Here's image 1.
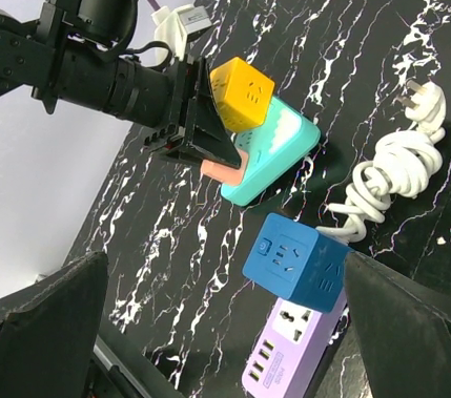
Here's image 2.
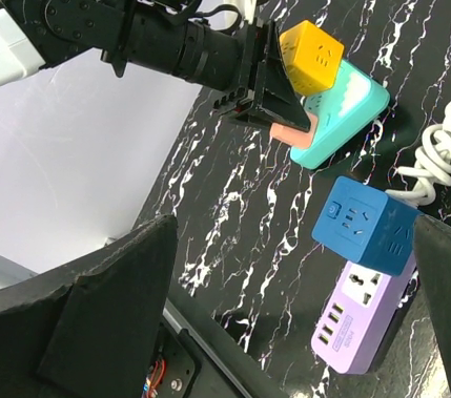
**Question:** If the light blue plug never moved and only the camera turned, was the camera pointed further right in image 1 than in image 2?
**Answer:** yes

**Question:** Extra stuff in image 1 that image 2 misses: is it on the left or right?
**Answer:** right

